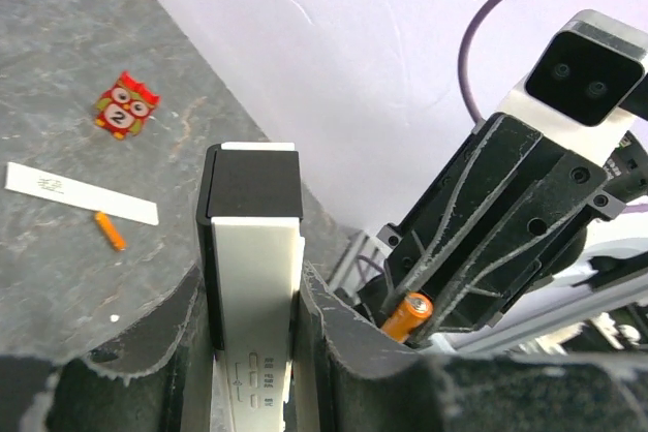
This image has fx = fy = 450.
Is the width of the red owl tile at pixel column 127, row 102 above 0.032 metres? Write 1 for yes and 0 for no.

1

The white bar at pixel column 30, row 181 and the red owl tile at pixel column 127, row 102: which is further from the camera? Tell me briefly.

Farther: the red owl tile

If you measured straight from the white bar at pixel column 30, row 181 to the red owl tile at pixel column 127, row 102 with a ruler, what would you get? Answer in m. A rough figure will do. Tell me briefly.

Around 0.14 metres.

